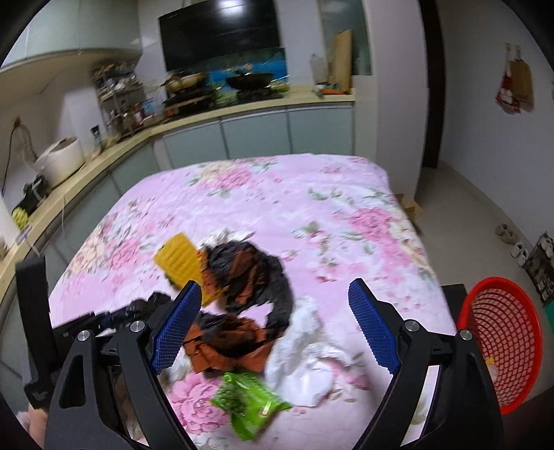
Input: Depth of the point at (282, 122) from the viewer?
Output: 105.4 cm.
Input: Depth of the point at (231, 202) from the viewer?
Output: 37.9 cm.
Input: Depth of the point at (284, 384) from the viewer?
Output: 14.4 cm.
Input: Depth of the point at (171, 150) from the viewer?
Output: 109.1 cm.
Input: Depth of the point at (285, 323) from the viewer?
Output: 16.7 cm.
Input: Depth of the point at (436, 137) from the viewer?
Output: 163.5 cm.
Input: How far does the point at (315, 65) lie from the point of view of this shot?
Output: 121.6 cm.
